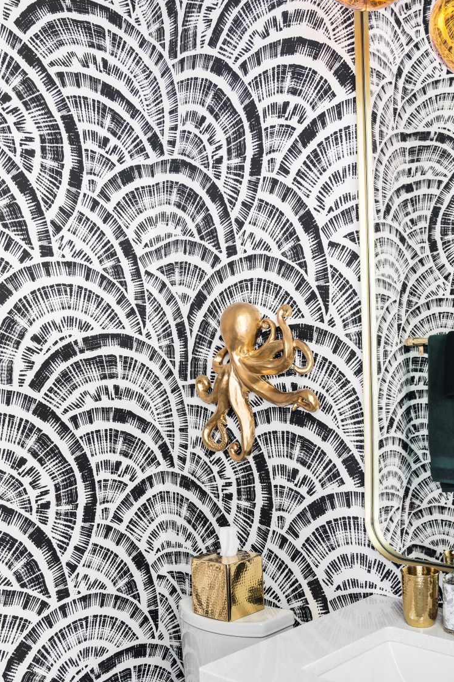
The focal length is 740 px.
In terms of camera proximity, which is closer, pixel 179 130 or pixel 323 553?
pixel 323 553

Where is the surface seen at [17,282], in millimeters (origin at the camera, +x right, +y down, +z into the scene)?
(-497, -139, 1789)

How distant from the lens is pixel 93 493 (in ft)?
6.20

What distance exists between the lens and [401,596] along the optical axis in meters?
1.59

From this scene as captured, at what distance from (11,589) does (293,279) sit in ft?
3.25

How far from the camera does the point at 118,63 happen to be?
200 centimetres

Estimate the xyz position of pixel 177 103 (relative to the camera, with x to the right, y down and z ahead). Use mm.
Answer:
(-135, -658, 2082)

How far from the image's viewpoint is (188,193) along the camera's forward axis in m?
2.05

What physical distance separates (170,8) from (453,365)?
1296 millimetres

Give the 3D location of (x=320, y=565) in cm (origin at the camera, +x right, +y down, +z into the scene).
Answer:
(22, 54, 174)

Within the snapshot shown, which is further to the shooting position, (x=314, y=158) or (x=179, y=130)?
(x=179, y=130)

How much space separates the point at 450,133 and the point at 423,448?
0.65 meters

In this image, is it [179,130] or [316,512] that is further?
[179,130]

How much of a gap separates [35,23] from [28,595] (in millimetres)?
1374

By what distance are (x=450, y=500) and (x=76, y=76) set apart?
4.50 feet

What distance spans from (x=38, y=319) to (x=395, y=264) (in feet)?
2.83

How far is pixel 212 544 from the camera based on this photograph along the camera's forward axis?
6.67 feet

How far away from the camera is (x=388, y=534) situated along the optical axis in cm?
159

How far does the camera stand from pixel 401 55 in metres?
1.57

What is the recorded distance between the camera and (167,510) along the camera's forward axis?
2.04m

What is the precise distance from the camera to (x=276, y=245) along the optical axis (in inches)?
72.3
